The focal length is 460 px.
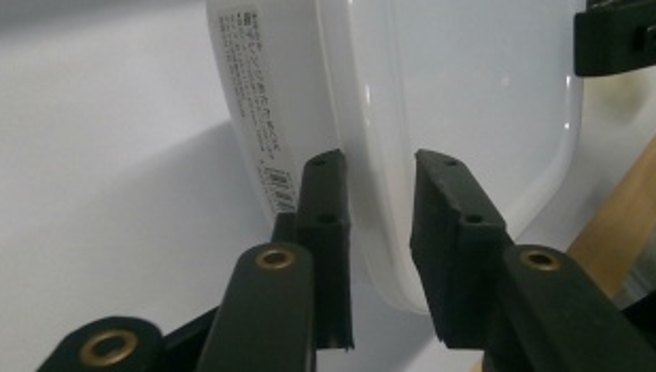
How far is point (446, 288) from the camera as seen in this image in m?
0.080

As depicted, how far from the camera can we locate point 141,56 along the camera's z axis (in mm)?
184

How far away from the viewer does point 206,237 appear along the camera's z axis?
0.160 m

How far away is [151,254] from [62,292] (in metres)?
0.027

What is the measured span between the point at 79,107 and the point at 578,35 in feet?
0.594

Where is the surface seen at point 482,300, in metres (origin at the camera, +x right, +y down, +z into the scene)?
(0.027, 0.020, 0.078)

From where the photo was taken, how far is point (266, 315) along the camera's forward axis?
0.061 m

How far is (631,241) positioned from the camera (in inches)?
10.12

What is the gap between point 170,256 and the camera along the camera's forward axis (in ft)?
0.500

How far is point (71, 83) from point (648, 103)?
1.218ft

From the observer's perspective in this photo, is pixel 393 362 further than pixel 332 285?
Yes

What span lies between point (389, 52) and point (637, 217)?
0.249 m

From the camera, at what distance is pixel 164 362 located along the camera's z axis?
0.202ft

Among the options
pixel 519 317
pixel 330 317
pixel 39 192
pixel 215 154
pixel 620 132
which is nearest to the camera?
pixel 519 317

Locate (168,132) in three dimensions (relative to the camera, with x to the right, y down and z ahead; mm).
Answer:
(-58, -19, 173)

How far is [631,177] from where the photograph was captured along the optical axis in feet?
0.931

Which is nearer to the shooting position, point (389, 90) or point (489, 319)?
point (489, 319)

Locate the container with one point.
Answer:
[453, 75]
